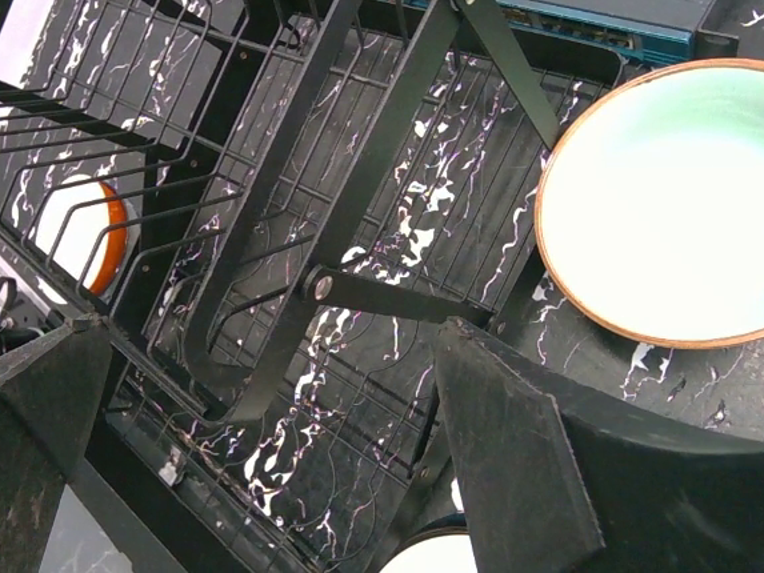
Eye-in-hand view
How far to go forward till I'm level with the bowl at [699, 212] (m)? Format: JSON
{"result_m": 0.082}
